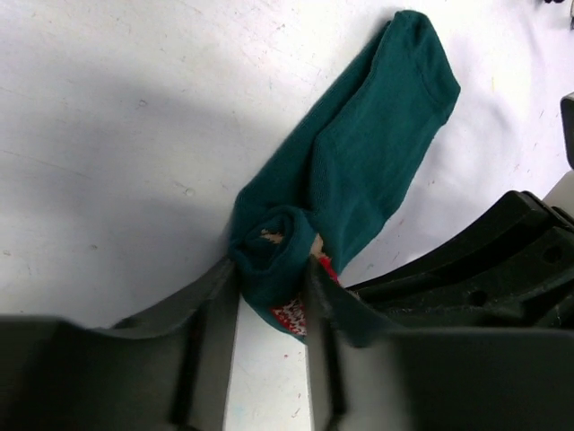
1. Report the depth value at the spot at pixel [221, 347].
11.1 centimetres.
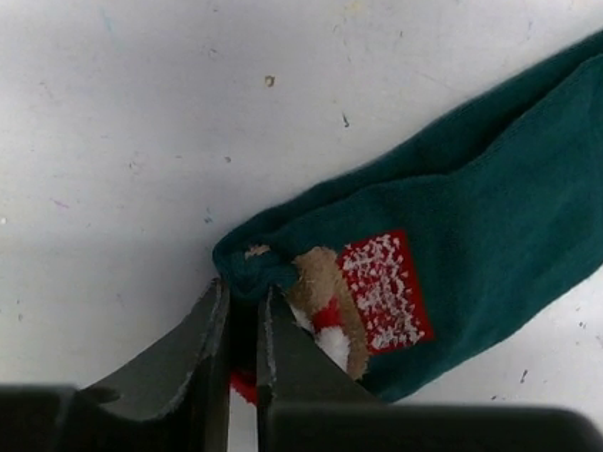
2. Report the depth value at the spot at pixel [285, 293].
15.5 centimetres.
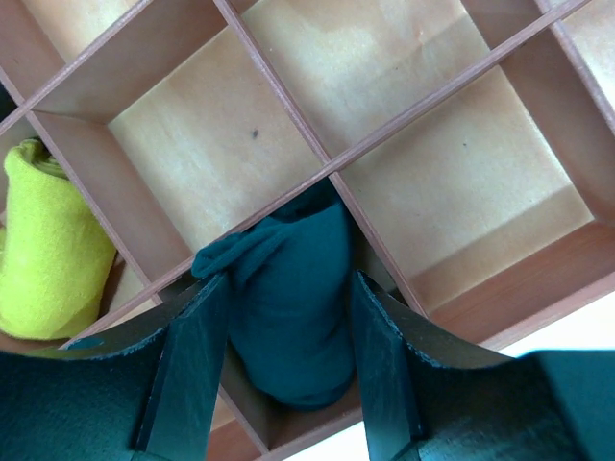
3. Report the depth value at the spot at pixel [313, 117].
17.3 centimetres.
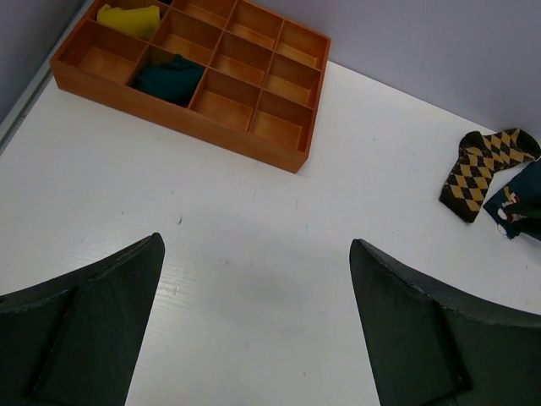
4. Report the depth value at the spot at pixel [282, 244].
45.1 centimetres.
